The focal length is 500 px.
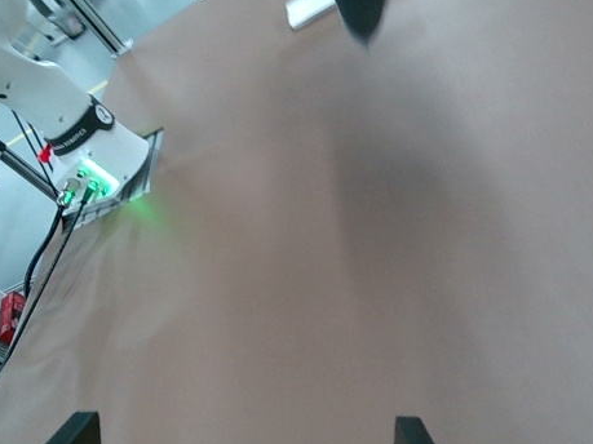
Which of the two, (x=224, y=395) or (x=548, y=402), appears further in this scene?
(x=224, y=395)

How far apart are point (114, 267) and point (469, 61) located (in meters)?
0.62

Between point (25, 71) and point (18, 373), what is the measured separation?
18.37 inches

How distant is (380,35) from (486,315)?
55.9 cm

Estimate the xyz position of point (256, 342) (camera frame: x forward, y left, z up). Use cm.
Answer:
(57.3, 4.7, -14.0)

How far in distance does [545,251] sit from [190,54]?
99.6 cm

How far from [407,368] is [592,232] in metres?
0.21

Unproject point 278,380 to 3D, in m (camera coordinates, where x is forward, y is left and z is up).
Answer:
(0.528, 0.020, -0.170)

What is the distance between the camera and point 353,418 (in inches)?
18.20

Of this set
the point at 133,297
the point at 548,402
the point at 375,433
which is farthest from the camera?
the point at 133,297

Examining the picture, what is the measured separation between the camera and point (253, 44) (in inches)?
42.26

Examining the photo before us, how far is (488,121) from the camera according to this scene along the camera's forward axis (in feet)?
2.01

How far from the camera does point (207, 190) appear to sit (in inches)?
32.30

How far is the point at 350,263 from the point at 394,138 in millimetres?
197

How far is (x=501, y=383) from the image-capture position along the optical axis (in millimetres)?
419

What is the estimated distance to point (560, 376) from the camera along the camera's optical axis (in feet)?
1.32

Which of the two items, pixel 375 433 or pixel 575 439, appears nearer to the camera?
pixel 575 439

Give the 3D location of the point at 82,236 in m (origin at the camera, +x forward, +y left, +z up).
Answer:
(0.935, 0.406, -0.028)

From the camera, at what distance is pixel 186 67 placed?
3.878 ft

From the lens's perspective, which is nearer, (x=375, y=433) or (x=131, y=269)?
(x=375, y=433)

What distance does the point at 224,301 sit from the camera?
0.64 metres

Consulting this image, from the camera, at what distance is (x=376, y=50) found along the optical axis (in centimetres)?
82.7

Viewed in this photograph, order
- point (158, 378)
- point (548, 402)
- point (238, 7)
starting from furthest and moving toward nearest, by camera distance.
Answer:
point (238, 7) → point (158, 378) → point (548, 402)
